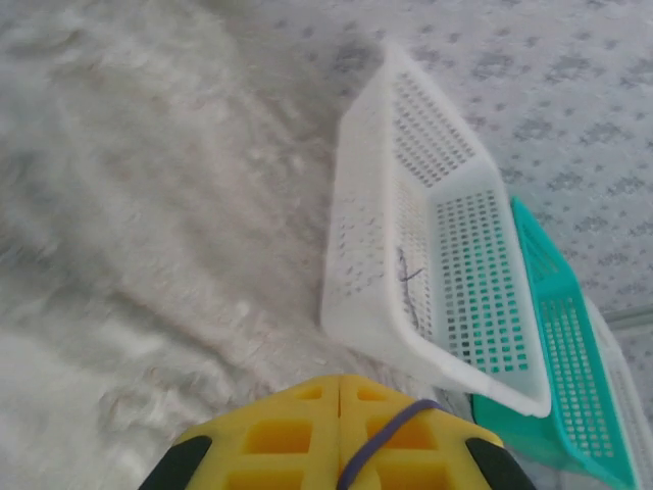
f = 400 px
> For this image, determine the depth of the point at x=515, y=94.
0.509 m
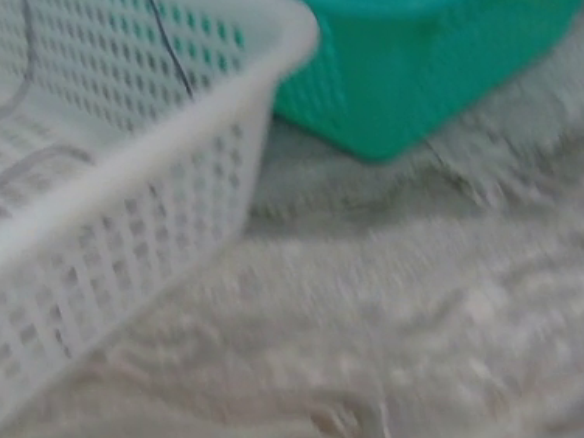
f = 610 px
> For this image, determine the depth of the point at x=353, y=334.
0.258 m
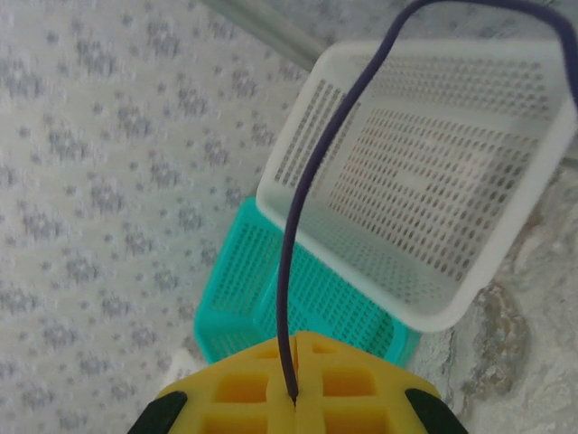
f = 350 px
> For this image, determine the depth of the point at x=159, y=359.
0.654 m
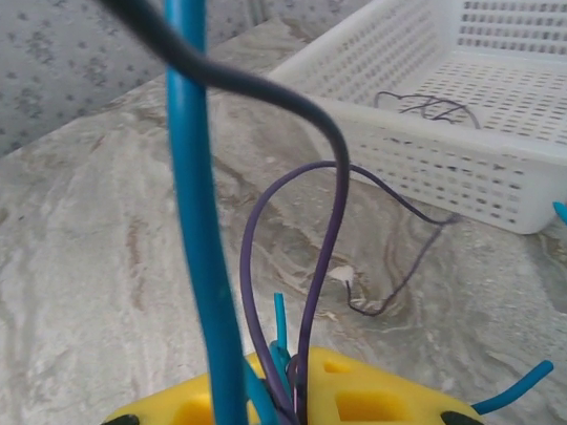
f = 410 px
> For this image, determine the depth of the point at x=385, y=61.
0.451 m
